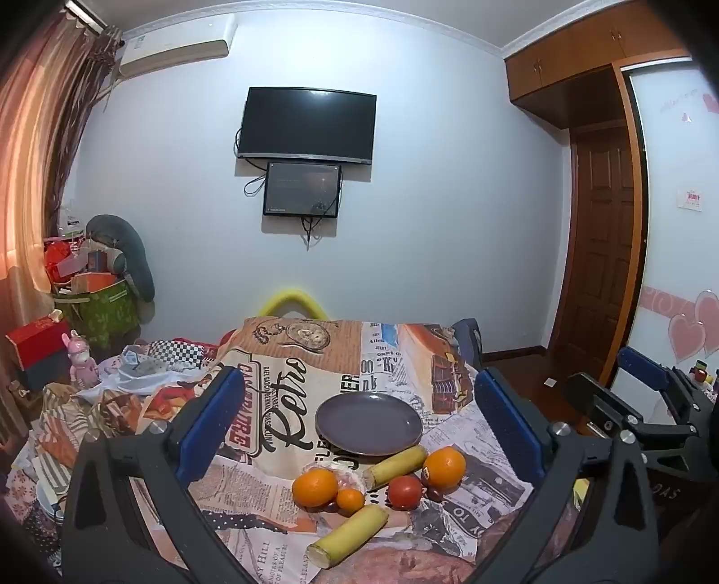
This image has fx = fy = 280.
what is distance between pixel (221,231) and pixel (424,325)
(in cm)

About 117.0 cm, straight-line.

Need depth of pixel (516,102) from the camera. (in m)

I'd estimate 1.483 m.

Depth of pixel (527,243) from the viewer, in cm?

Maybe 180.6 cm.

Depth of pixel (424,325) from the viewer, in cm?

91.1 cm, roughly.

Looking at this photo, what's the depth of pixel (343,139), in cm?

Looks like 132.9 cm.

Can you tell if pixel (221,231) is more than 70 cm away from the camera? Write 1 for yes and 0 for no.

1

